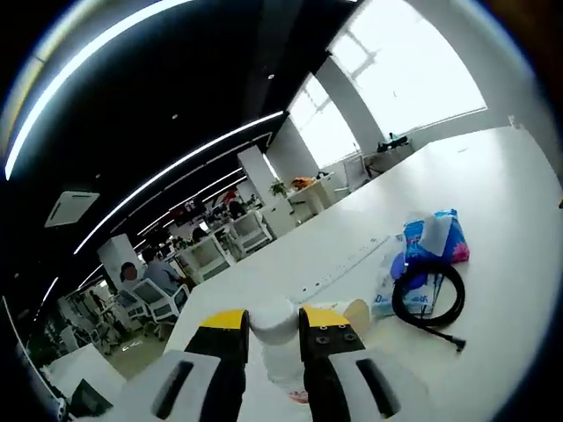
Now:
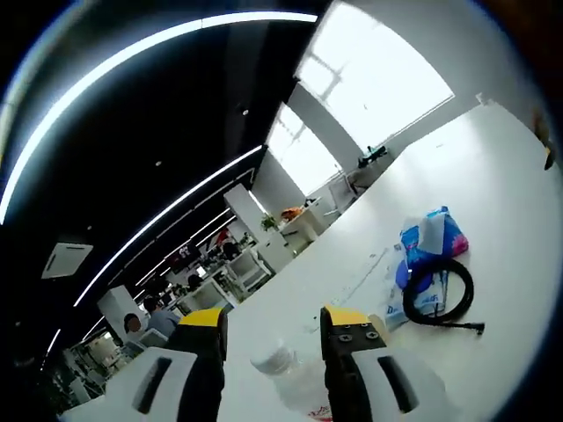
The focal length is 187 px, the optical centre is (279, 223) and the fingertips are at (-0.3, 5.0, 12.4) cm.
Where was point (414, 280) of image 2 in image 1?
[408, 275]
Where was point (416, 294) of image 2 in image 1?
[407, 290]
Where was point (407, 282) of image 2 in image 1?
[401, 275]
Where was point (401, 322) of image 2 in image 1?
[387, 314]
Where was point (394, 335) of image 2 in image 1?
[378, 326]
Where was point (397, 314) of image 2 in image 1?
[384, 304]
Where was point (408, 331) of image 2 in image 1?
[392, 325]
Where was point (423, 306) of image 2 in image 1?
[411, 304]
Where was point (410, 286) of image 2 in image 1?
[403, 280]
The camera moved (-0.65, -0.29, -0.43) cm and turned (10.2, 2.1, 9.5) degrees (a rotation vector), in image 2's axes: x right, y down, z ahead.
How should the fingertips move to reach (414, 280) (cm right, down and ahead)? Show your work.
Match in image 1: (408, 275)
Lens distortion: too large to triangulate
Depth by eye ≈ 24.6 cm
Right of the camera ≈ 23.2 cm
Down from the camera ≈ 9.9 cm
From the fingertips = (right, down, depth) - fingertips = (23.2, 9.9, 24.6) - (-0.3, 5.0, 12.4) = (23.5, 4.9, 12.2) cm
Would closing now pinch that exact spot? no
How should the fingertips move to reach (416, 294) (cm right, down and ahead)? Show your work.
Match in image 1: (407, 290)
Lens distortion: too large to triangulate
Depth by eye ≈ 22.9 cm
Right of the camera ≈ 22.6 cm
Down from the camera ≈ 11.9 cm
From the fingertips = (right, down, depth) - fingertips = (22.6, 11.9, 22.9) - (-0.3, 5.0, 12.4) = (22.9, 6.9, 10.5) cm
Would closing now pinch that exact spot? no
